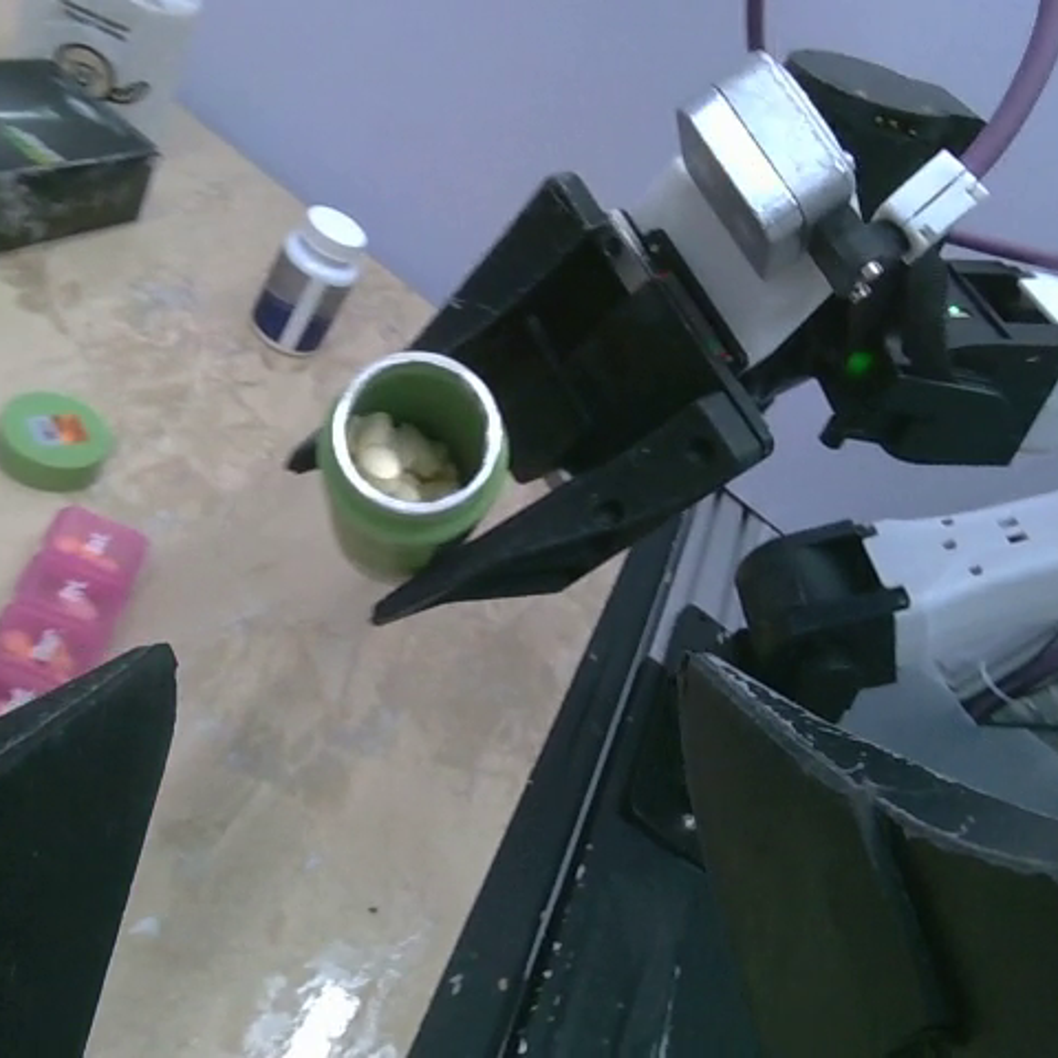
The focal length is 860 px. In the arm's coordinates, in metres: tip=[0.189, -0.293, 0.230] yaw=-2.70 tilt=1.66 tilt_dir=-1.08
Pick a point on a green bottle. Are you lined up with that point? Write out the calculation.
Green bottle: pixel (391, 538)
Going straight down, the gripper lands at: (122, 1049)
Offset right in the picture ≈ 0.005 m
Offset up in the picture ≈ 0.069 m
Picture right, in the arm's axes = (cos(yaw), sin(yaw)) = (cos(-2.70), sin(-2.70)) = (-0.904, -0.427)
Picture up, in the arm's axes = (-sin(yaw), cos(yaw)) = (0.427, -0.904)
Move = offset right × picture right + offset up × picture up = 0.005 × (-0.904, -0.427) + 0.069 × (0.427, -0.904) = (0.025, -0.065) m
Goal = tip + move = (0.189, -0.293) + (0.025, -0.065) = (0.214, -0.358) m
Distance to move = √(0.025² + (-0.065)²) = 0.070 m
Lined up (within 0.02 m)? 0.070 ≥ 0.02, so no
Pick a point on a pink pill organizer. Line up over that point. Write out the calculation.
Pink pill organizer: pixel (51, 633)
Going straight down, the gripper lands at: (122, 1049)
Offset right in the picture ≈ -0.071 m
Offset up in the picture ≈ 0.129 m
Picture right, in the arm's axes = (cos(yaw), sin(yaw)) = (cos(-2.70), sin(-2.70)) = (-0.904, -0.427)
Picture up, in the arm's axes = (-sin(yaw), cos(yaw)) = (0.427, -0.904)
Move = offset right × picture right + offset up × picture up = -0.071 × (-0.904, -0.427) + 0.129 × (0.427, -0.904) = (0.119, -0.086) m
Goal = tip + move = (0.189, -0.293) + (0.119, -0.086) = (0.308, -0.379) m
Distance to move = √(0.119² + (-0.086)²) = 0.147 m
Lined up already (within 0.02 m)? 0.147 ≥ 0.02, so no
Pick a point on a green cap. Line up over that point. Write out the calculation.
Green cap: pixel (51, 439)
Going straight down, the gripper lands at: (122, 1049)
Offset right in the picture ≈ -0.106 m
Offset up in the picture ≈ 0.233 m
Picture right, in the arm's axes = (cos(yaw), sin(yaw)) = (cos(-2.70), sin(-2.70)) = (-0.904, -0.427)
Picture up, in the arm's axes = (-sin(yaw), cos(yaw)) = (0.427, -0.904)
Move = offset right × picture right + offset up × picture up = -0.106 × (-0.904, -0.427) + 0.233 × (0.427, -0.904) = (0.195, -0.165) m
Goal = tip + move = (0.189, -0.293) + (0.195, -0.165) = (0.384, -0.458) m
Distance to move = √(0.195² + (-0.165)²) = 0.255 m
Lined up already (within 0.02 m)? 0.255 ≥ 0.02, so no
